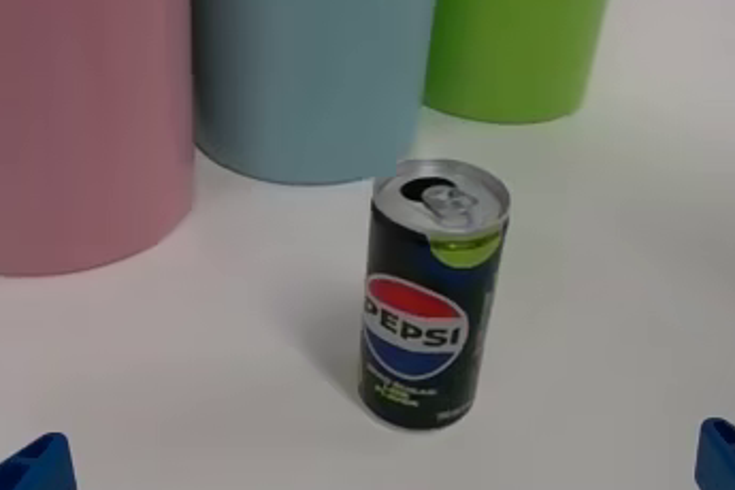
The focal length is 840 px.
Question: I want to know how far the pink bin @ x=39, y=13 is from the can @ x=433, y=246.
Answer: 7.6 in or so.

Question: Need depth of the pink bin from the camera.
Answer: Its depth is about 13.6 in.

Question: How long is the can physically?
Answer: About 4.3 in, I think.

